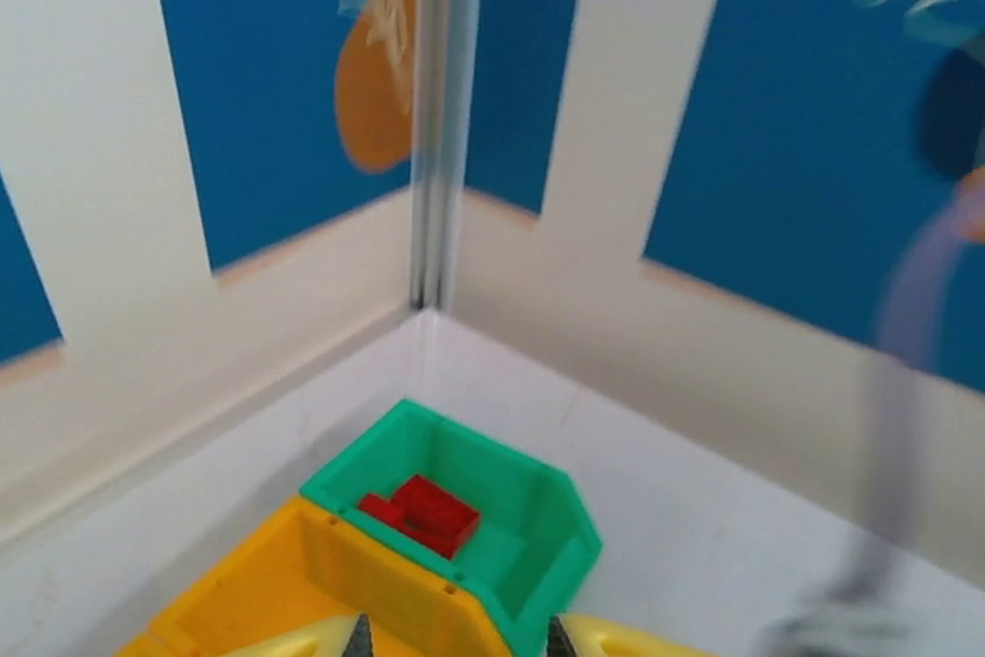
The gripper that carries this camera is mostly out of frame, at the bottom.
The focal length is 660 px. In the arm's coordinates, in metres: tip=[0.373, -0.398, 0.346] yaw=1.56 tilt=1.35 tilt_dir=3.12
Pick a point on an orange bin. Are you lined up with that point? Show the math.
Orange bin: pixel (246, 605)
Where the gripper would land if lowered vertically: below the picture
Offset right in the picture ≈ -0.115 m
Offset up in the picture ≈ 0.194 m
Picture right, in the arm's axes = (cos(yaw), sin(yaw)) = (cos(1.56), sin(1.56)) = (0.011, 1.000)
Picture up, in the arm's axes = (-sin(yaw), cos(yaw)) = (-1.000, 0.011)
Move = offset right · picture right + offset up · picture up = -0.115 · (0.011, 1.000) + 0.194 · (-1.000, 0.011) = (-0.195, -0.113) m
Goal = tip + move = (0.373, -0.398) + (-0.195, -0.113) = (0.178, -0.511) m
Length of the move = √((-0.195)² + (-0.113)²) = 0.225 m
Lined up (within 0.02 m)? 0.225 ≥ 0.02, so no
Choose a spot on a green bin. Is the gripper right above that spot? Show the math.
Green bin: pixel (574, 521)
Where the gripper would land if lowered vertically: below the picture
Offset right in the picture ≈ 0.101 m
Offset up in the picture ≈ 0.264 m
Picture right, in the arm's axes = (cos(yaw), sin(yaw)) = (cos(1.56), sin(1.56)) = (0.011, 1.000)
Picture up, in the arm's axes = (-sin(yaw), cos(yaw)) = (-1.000, 0.011)
Move = offset right · picture right + offset up · picture up = 0.101 · (0.011, 1.000) + 0.264 · (-1.000, 0.011) = (-0.263, 0.104) m
Goal = tip + move = (0.373, -0.398) + (-0.263, 0.104) = (0.110, -0.294) m
Length of the move = √((-0.263)² + 0.104²) = 0.283 m
Lined up (within 0.02 m)? 0.283 ≥ 0.02, so no
